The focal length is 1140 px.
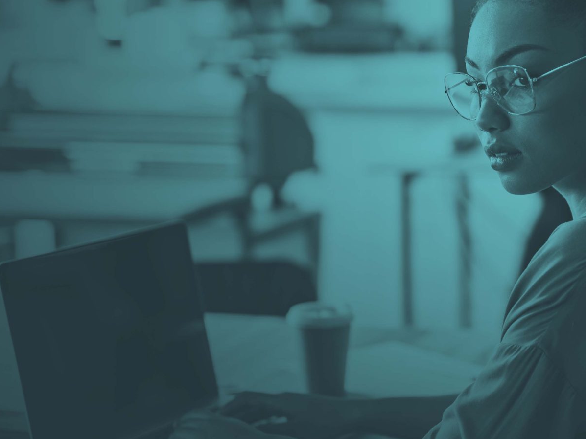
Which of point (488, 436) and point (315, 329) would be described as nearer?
point (488, 436)

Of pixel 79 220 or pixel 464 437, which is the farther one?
pixel 79 220

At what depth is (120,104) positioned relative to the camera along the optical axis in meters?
5.68

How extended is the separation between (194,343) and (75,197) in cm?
176

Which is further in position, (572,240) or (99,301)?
(99,301)

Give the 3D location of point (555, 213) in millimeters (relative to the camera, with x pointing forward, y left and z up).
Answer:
(2624, -605, 14)

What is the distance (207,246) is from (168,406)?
3565 mm

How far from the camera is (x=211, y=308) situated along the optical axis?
82.8 inches

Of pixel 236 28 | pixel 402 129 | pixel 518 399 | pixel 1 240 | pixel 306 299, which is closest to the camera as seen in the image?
pixel 518 399

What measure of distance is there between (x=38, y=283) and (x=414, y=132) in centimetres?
587

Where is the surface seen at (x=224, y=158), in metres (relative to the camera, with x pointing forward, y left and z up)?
(5.13, 0.31, 0.28)

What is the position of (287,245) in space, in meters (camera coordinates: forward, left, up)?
(5.12, 0.02, -0.12)

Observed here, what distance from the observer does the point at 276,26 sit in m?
8.88

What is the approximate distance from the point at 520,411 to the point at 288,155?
334cm

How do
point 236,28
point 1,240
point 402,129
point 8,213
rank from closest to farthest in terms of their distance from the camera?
point 8,213 → point 1,240 → point 402,129 → point 236,28

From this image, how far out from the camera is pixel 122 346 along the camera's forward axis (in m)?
1.26

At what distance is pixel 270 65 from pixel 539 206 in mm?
2770

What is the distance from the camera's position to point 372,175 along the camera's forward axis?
6169mm

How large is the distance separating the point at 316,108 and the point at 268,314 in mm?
5407

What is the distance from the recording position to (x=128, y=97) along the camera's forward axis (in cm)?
574

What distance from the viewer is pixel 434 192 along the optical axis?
19.1ft

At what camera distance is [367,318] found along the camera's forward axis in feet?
15.4

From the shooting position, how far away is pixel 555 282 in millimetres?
895
